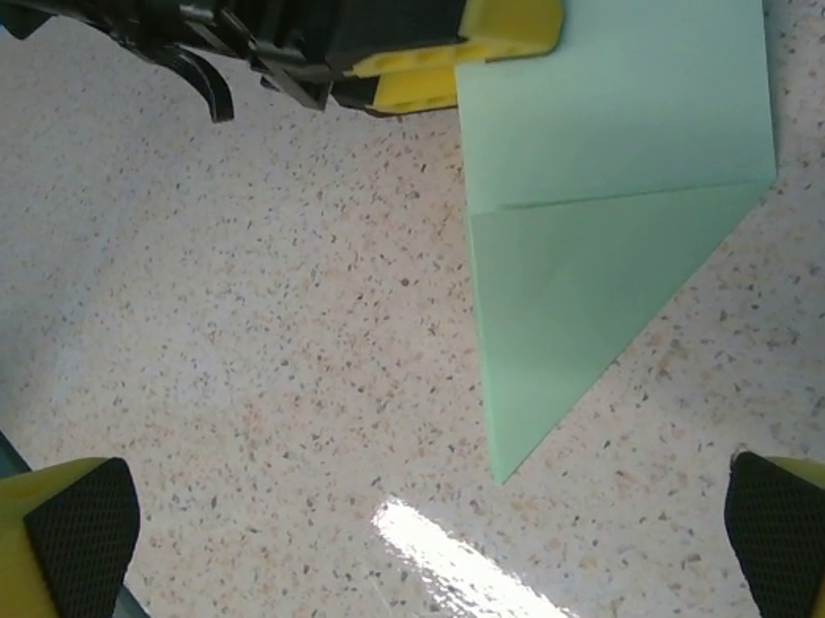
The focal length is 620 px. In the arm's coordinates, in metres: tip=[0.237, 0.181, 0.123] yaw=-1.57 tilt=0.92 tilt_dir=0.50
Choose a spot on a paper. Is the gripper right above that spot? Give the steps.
Paper: at (619, 152)
Going straight down, the gripper lands at: (636, 473)
Offset right in the picture ≈ 0.010 m, ignoring height (the point only appears left of the landing spot because of the viewpoint)
Offset up in the picture ≈ 0.096 m
Picture right, in the arm's axes = (cos(yaw), sin(yaw)) = (cos(-1.57), sin(-1.57)) = (0.001, -1.000)
Picture up, in the arm's axes = (-sin(yaw), cos(yaw)) = (1.000, 0.001)
Move = offset right × picture right + offset up × picture up = 0.010 × (0.001, -1.000) + 0.096 × (1.000, 0.001) = (0.096, -0.010) m
New position = tip + move = (0.237, 0.181) + (0.096, -0.010) = (0.333, 0.171) m
Distance to move = √(0.096² + (-0.010)²) = 0.097 m
Lined up (within 0.02 m)? 0.097 ≥ 0.02, so no
